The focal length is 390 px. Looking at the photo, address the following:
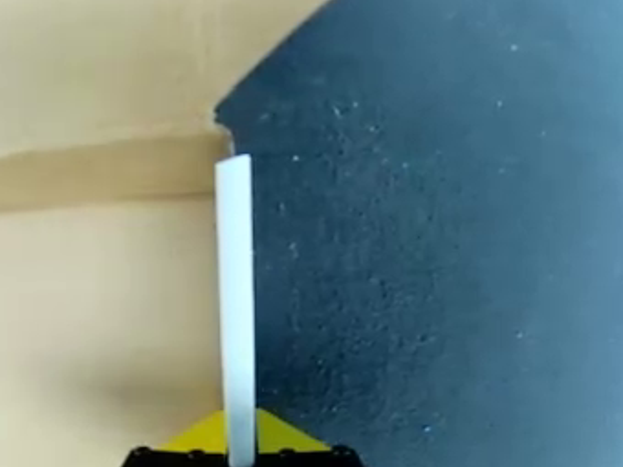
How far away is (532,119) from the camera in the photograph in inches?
4.92

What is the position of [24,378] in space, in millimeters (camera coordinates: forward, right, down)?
(87, -86, 44)

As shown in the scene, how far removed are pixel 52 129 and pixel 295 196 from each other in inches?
2.99

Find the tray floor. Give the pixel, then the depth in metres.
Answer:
(30, 343), 0.088 metres

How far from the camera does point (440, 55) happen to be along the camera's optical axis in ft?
0.387

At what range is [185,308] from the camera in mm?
100

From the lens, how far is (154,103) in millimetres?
100

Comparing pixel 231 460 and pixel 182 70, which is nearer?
pixel 231 460

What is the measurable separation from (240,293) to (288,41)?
0.082 m

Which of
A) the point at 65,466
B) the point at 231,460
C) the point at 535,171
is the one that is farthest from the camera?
the point at 535,171

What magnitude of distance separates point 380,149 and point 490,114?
0.047 metres

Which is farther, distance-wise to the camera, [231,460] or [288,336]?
[288,336]

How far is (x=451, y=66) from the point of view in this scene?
11.9 centimetres

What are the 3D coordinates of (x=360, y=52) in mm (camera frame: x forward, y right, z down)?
(112, 17, -57)

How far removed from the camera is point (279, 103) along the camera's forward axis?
107 millimetres

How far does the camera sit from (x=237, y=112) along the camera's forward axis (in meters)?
0.105

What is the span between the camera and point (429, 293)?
0.115 m

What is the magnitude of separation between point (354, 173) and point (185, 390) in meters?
0.080
